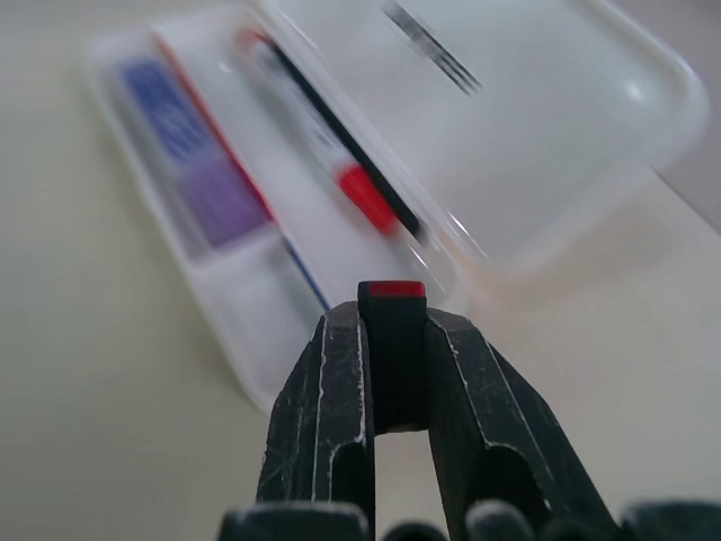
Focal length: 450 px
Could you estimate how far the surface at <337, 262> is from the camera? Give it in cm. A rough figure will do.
18 cm
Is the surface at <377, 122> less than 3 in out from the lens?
no
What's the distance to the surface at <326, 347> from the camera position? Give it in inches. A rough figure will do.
3 in
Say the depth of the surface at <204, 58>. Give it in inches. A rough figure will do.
9 in
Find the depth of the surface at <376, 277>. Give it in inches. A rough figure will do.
7 in
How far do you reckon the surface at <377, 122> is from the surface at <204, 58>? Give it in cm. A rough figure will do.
10 cm
